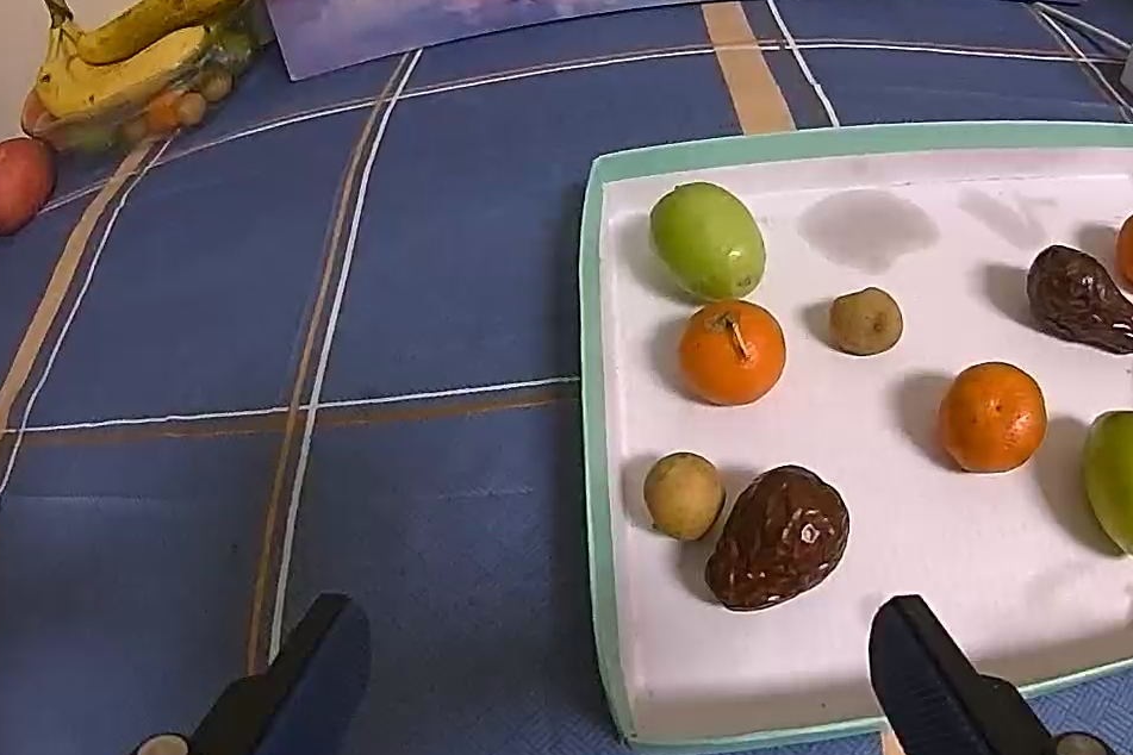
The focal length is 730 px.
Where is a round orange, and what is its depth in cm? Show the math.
Location: (734, 339)
Endpoints: (678, 352), (785, 352)
Size in pixels = 785 - 678 = 107 px
Real size ~ 3.5 cm
Distance from the camera = focal length * real size / size in pixels = 730 * 3.5 / 107 = 23.9 cm
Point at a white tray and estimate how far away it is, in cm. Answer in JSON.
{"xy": [926, 211], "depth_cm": 29.1}
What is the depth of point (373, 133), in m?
0.383
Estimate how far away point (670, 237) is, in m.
0.259
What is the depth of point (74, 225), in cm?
40.6
